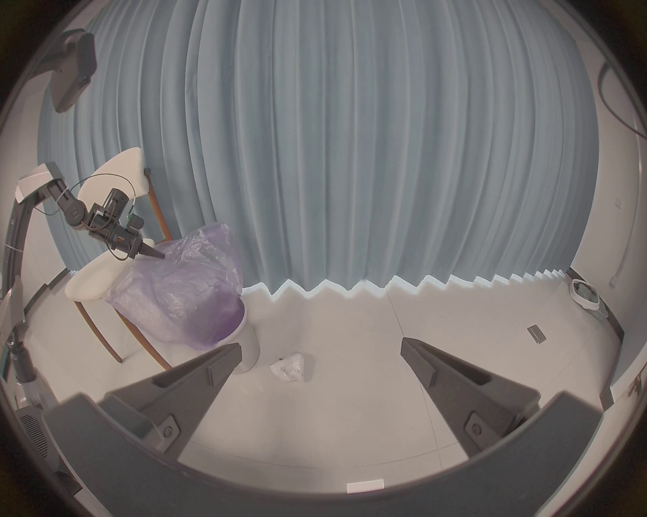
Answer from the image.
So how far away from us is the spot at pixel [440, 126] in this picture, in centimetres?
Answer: Approximately 46.2 centimetres.
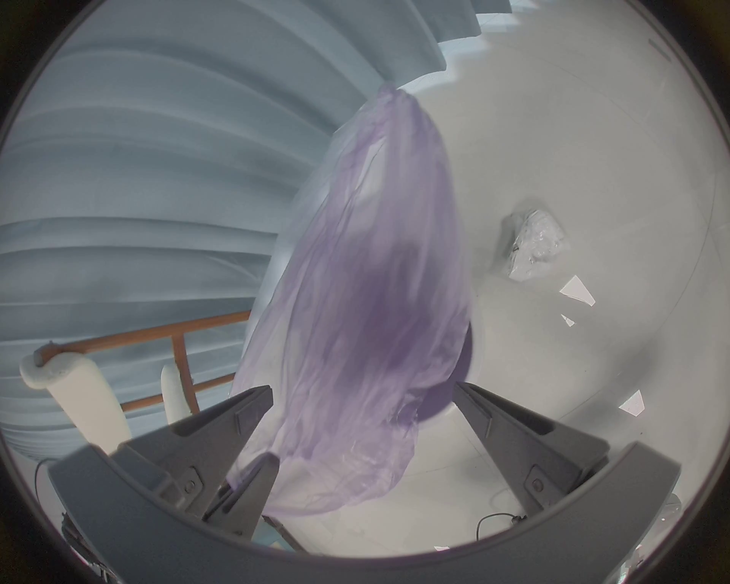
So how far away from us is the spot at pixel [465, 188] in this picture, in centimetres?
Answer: Approximately 33.5 centimetres.
